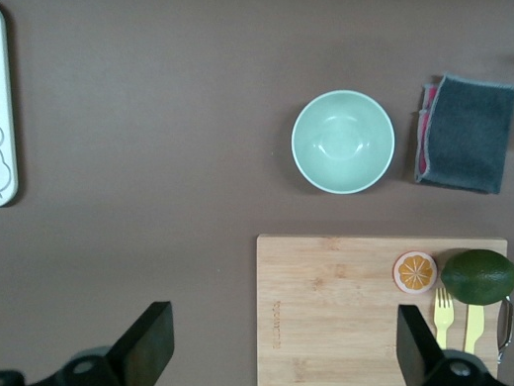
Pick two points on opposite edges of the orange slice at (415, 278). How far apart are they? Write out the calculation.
Real span ≈ 5.6 cm
Edge pixels: (415, 251), (415, 293)
Span in pixels = 293 − 251 = 42 px
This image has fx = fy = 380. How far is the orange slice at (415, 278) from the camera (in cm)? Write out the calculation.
Distance = focal length × real span ÷ span in pixels = 380 × 5.6 ÷ 42 = 50.7 cm
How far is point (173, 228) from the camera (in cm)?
51.0
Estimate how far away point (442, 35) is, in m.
0.48
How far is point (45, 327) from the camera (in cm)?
52.6
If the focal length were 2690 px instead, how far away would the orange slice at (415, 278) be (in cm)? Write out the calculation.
Distance = focal length × real span ÷ span in pixels = 2690 × 5.6 ÷ 42 = 358.7 cm
